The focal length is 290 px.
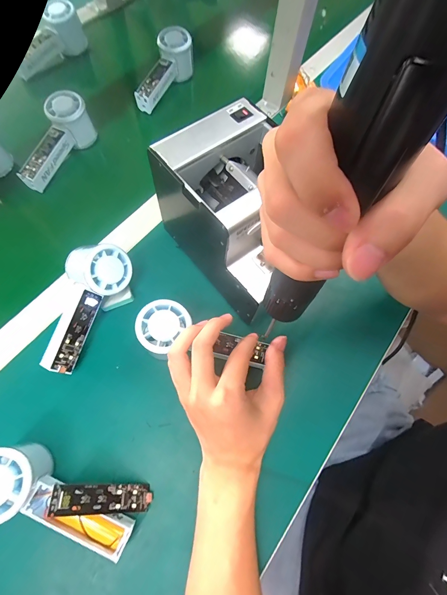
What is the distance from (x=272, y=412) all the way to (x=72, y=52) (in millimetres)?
733

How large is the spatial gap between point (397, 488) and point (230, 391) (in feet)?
0.855

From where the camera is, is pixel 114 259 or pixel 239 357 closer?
pixel 239 357

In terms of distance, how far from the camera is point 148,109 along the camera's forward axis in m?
0.512

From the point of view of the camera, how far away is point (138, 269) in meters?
0.415

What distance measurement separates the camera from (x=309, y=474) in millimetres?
327

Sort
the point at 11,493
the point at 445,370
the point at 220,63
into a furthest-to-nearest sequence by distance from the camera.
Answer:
the point at 220,63
the point at 445,370
the point at 11,493

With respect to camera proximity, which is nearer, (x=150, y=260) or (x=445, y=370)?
(x=150, y=260)

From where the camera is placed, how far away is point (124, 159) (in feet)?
1.714

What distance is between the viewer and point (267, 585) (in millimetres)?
441

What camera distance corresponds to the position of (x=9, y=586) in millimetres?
276

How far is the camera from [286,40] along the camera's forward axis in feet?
1.456

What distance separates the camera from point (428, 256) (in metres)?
0.257

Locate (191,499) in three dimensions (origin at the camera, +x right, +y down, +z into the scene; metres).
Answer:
(-0.032, 0.206, 0.300)

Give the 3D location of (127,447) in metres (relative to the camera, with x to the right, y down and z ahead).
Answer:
(-0.103, 0.161, 0.316)

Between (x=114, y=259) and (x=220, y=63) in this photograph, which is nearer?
(x=114, y=259)

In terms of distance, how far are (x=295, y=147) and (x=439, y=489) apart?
1.176ft

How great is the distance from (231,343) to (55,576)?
0.906 ft

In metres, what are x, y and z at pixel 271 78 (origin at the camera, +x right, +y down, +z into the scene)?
(0.080, -0.371, 0.498)

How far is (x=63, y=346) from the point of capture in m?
0.322

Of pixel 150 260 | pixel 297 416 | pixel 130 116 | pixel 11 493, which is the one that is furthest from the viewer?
pixel 130 116

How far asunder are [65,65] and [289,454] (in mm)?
783

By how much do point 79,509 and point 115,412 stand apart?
92mm
